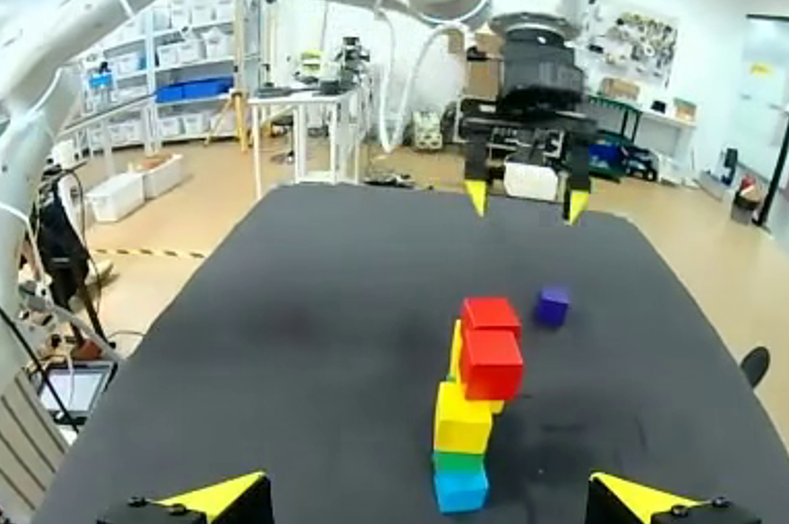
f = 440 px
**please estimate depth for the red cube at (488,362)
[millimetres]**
237 millimetres

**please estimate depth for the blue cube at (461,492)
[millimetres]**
270 millimetres

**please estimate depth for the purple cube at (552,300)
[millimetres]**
461 millimetres

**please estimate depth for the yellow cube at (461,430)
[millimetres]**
247 millimetres

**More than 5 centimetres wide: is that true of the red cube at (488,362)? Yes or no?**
no

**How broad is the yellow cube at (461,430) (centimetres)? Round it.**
3 centimetres

